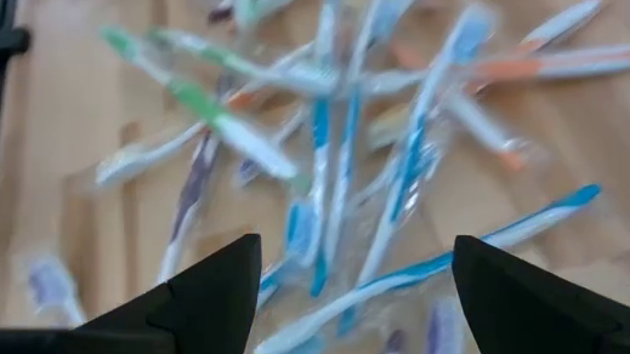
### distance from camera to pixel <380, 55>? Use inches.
Pixel <380, 55> sits about 9 in away.

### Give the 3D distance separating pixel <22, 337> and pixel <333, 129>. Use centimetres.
Somewhere around 19 cm.

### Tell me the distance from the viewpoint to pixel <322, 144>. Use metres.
0.21 m from the camera.

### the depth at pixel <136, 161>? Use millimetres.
It's roughly 241 mm from the lens.

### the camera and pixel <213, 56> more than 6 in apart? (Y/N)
Y

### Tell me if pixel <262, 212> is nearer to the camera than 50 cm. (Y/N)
Y

